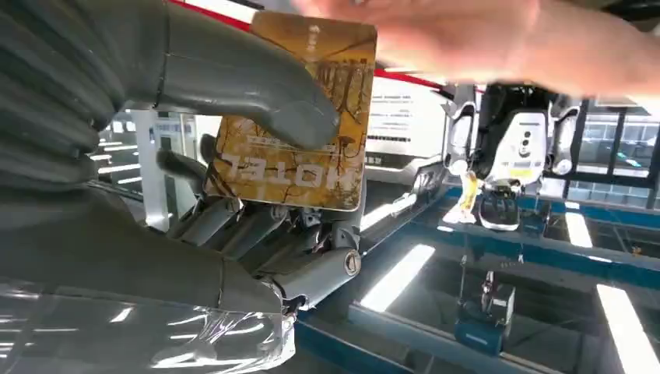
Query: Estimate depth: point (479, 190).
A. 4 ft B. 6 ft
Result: B
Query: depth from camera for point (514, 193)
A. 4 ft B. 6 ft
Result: B
